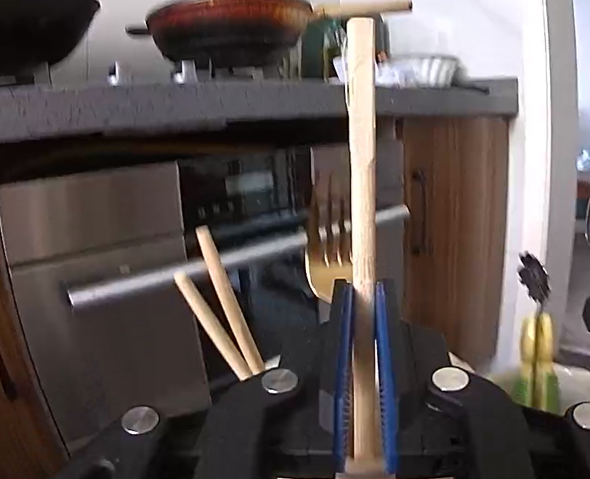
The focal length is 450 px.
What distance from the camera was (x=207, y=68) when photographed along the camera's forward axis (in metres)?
0.736

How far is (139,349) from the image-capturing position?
0.468 meters

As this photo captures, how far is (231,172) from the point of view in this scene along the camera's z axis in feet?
1.672

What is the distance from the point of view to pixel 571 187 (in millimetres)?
1046

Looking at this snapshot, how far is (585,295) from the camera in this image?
1568 millimetres

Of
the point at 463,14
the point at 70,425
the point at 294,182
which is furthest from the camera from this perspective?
the point at 463,14

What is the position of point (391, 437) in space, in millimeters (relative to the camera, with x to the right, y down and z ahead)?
(16, 36, 74)

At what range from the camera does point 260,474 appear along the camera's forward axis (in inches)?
2.51

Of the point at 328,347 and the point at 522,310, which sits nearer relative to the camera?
the point at 328,347

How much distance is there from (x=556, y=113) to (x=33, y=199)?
3.449 feet

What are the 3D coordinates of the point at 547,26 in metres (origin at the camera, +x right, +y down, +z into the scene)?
(0.569, -0.481, 0.816)

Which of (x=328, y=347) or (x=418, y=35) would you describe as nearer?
(x=328, y=347)

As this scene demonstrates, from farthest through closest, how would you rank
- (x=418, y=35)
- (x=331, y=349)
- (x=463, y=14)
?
(x=418, y=35), (x=463, y=14), (x=331, y=349)

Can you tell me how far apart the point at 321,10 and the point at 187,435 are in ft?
2.795

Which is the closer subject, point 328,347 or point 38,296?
point 328,347

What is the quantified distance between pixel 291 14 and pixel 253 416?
2.510 feet

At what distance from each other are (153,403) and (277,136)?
37.7 cm

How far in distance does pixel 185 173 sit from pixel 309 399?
0.419 m

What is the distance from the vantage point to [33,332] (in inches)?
15.17

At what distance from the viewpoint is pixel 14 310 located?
1.212ft

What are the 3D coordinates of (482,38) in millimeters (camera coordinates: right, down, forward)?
(452, -490, 948)

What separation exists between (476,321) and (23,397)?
0.947 m

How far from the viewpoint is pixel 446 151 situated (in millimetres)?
791
